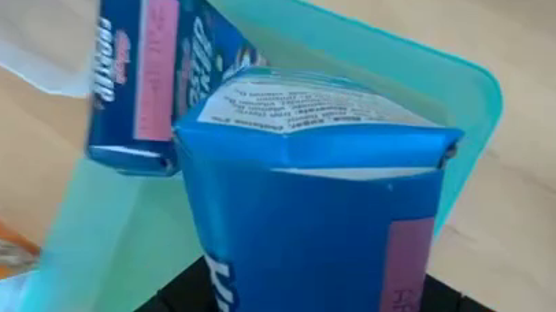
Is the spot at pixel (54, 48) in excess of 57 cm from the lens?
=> no
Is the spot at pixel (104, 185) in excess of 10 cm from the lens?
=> yes
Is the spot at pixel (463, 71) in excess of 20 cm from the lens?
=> yes
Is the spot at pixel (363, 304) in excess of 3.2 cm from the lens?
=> yes
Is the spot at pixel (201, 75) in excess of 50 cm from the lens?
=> no
